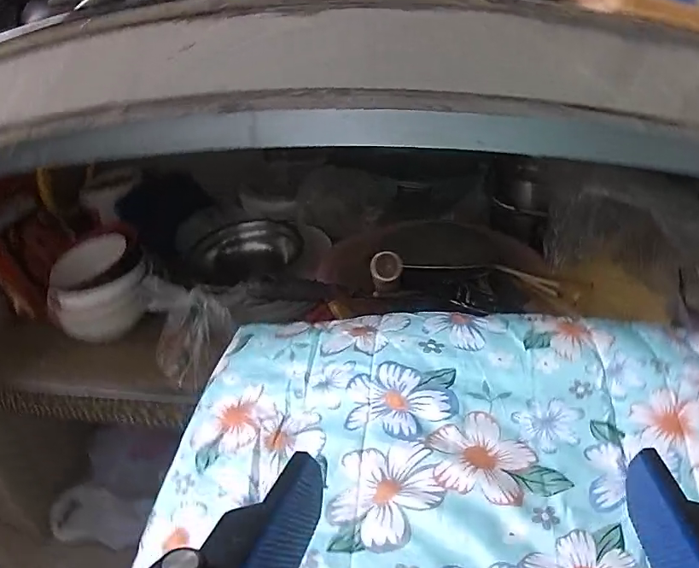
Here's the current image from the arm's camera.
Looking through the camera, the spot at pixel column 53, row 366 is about 658 millimetres away.
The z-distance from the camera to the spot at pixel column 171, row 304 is 613 millimetres.
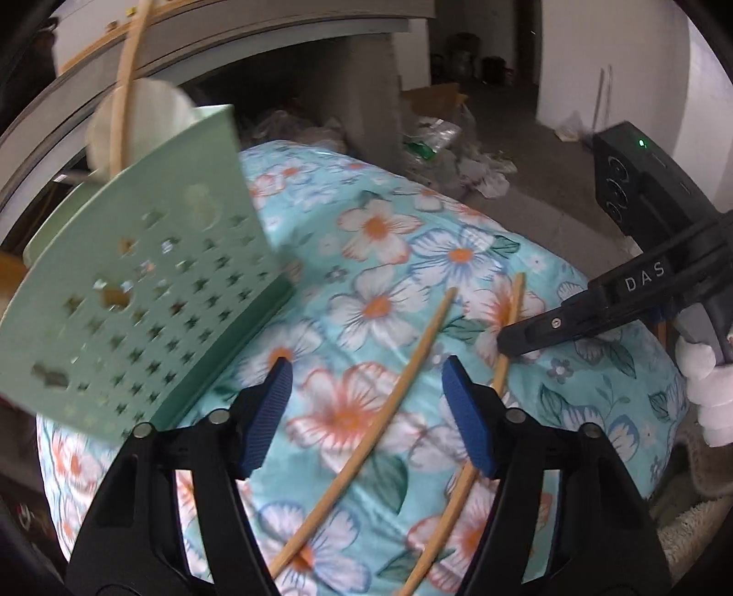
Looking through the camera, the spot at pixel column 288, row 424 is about 140 millimetres away.
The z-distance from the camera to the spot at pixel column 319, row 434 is 137 millimetres.
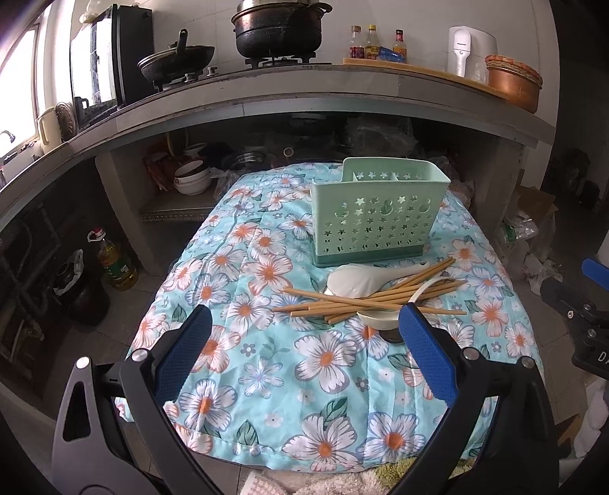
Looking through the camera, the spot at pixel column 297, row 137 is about 890 millimetres away.
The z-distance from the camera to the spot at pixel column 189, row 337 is 84 millimetres.
